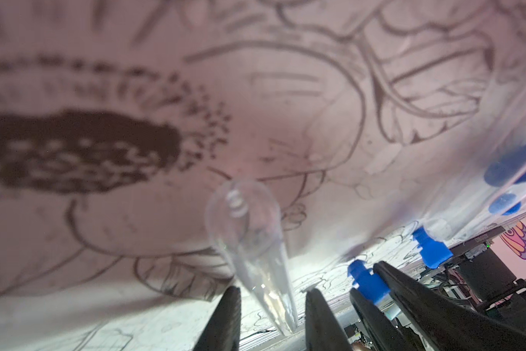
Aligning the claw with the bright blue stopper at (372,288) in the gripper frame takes 5.0 cm right and 2.8 cm down.
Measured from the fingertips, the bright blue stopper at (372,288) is 6.3 cm away.
